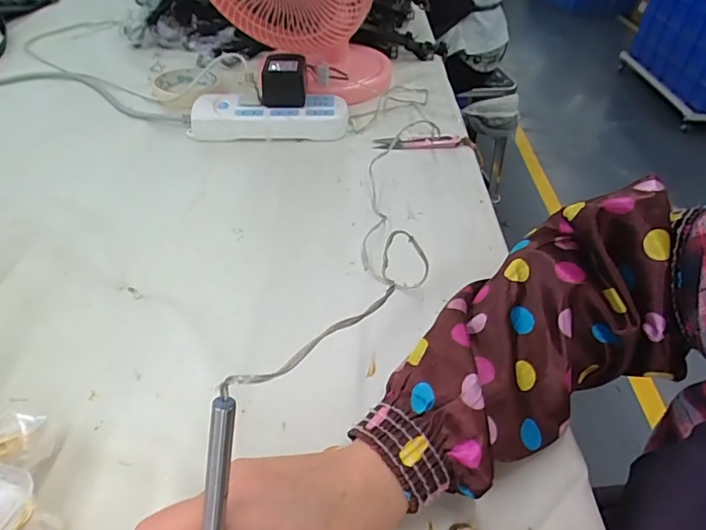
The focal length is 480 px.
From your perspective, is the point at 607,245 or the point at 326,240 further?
the point at 326,240

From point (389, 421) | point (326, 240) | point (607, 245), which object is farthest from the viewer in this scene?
point (326, 240)

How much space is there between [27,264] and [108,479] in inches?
8.87

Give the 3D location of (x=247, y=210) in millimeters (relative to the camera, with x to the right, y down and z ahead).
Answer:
(-105, -54, 473)

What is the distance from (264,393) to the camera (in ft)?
1.063

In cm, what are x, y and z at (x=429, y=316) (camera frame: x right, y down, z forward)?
(6.0, 4.0, 37.7)

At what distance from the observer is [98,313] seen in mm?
371

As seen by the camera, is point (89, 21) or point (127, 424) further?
point (89, 21)

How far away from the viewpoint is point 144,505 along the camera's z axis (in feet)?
0.879

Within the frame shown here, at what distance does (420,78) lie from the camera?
2.291 feet

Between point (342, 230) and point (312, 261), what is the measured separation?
0.053 meters

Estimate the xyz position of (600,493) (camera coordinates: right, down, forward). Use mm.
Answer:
(235, 217, 452)

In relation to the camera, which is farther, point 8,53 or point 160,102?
point 8,53

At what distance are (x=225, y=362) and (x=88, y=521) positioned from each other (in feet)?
0.390

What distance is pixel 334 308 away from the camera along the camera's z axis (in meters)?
0.383

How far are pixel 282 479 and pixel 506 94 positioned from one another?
144.7 centimetres

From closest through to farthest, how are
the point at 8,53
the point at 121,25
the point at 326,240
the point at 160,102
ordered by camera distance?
the point at 326,240 → the point at 160,102 → the point at 8,53 → the point at 121,25

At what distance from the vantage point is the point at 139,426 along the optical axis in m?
0.305

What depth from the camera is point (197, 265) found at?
418 mm

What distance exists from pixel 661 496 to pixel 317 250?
0.980 feet

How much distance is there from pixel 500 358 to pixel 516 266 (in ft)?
0.206

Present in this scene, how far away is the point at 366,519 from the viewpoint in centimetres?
21.5

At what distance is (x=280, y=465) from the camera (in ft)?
0.726
